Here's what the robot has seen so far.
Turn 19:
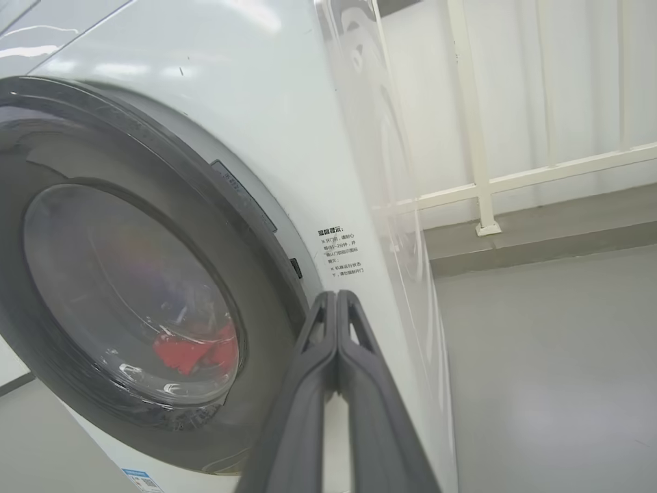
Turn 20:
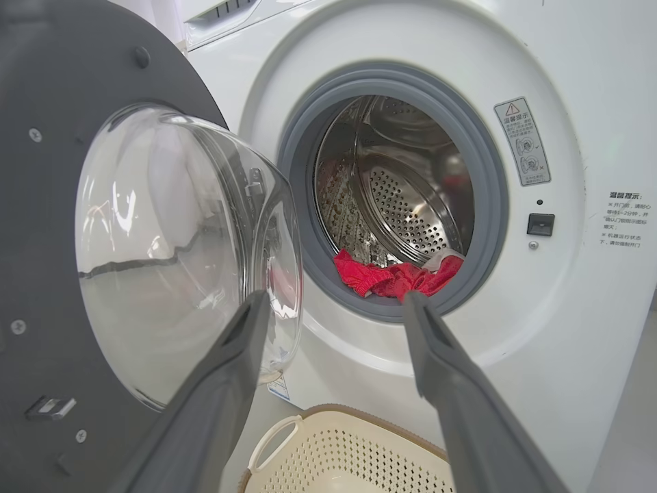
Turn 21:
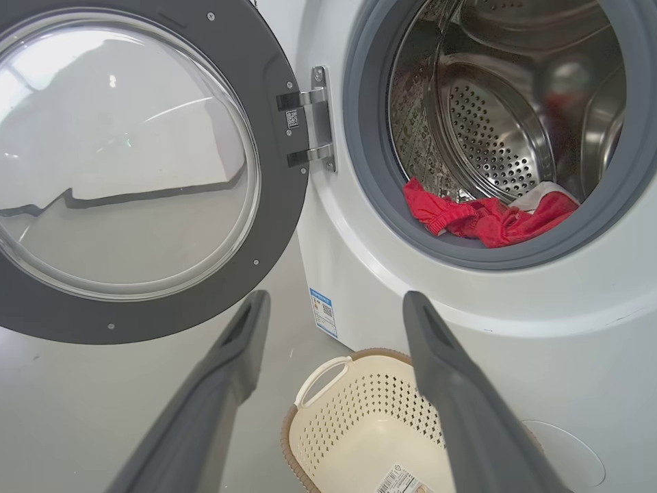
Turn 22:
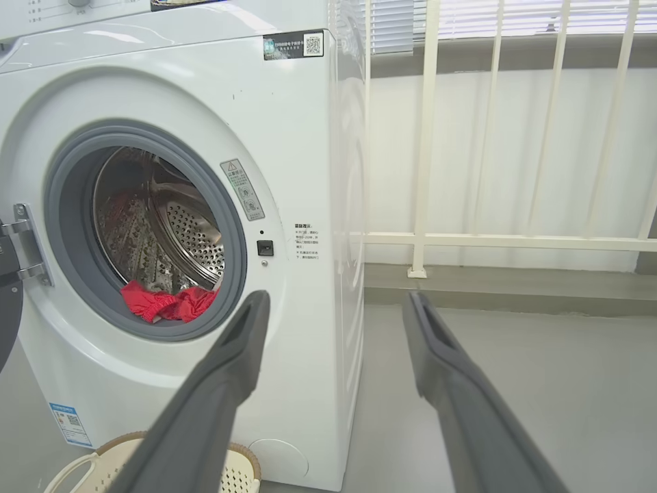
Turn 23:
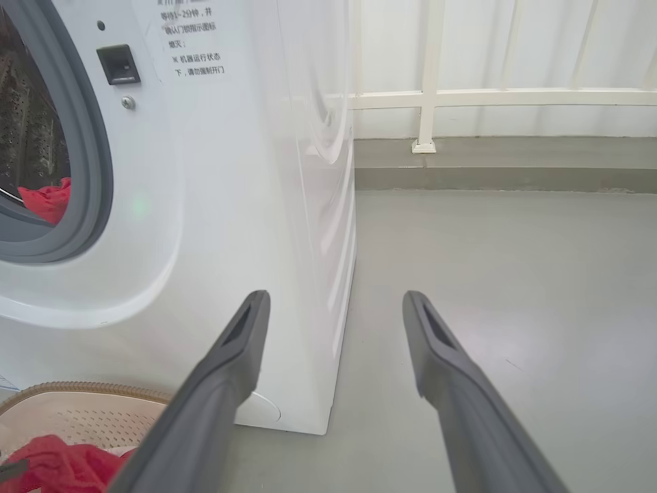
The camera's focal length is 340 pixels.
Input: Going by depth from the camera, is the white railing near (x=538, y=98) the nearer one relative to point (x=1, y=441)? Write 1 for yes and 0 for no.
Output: 0
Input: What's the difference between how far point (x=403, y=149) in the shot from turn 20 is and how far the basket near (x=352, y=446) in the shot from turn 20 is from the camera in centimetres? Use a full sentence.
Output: Seen from the camera, point (x=403, y=149) in the shot from turn 20 lies further off than the basket near (x=352, y=446) in the shot from turn 20 by about 23.7 cm.
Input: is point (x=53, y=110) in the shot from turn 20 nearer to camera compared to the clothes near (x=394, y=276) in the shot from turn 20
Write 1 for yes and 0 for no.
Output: 1
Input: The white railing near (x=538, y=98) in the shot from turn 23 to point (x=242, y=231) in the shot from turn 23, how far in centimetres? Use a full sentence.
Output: The real-world distance between the white railing near (x=538, y=98) in the shot from turn 23 and point (x=242, y=231) in the shot from turn 23 is approximately 113.6 cm.
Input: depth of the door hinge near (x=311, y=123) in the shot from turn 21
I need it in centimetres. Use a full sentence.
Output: The z-distance from the camera to the door hinge near (x=311, y=123) in the shot from turn 21 is 49.6 cm.
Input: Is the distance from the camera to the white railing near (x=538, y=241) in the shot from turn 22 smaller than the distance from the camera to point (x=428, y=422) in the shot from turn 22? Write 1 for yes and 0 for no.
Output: 0
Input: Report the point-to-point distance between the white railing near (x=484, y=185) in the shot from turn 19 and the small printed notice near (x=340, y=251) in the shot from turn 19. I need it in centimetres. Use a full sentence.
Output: Measured point to point, the white railing near (x=484, y=185) in the shot from turn 19 and the small printed notice near (x=340, y=251) in the shot from turn 19 are 102.6 cm apart.
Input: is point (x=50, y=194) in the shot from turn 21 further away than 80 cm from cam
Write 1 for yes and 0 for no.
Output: 0
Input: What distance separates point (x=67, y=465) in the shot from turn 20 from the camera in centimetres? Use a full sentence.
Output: Point (x=67, y=465) in the shot from turn 20 sits 17.2 cm from the camera.
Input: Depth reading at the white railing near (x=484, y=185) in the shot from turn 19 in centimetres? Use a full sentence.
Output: The distance from the camera to the white railing near (x=484, y=185) in the shot from turn 19 comes out to 115.6 cm.
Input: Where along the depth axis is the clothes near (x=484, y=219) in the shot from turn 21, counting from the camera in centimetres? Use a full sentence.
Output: From the lens, the clothes near (x=484, y=219) in the shot from turn 21 is about 42.6 cm away.
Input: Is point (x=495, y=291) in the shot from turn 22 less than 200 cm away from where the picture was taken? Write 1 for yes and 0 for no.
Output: 1
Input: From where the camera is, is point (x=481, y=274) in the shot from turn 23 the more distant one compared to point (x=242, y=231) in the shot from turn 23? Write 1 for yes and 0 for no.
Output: 1
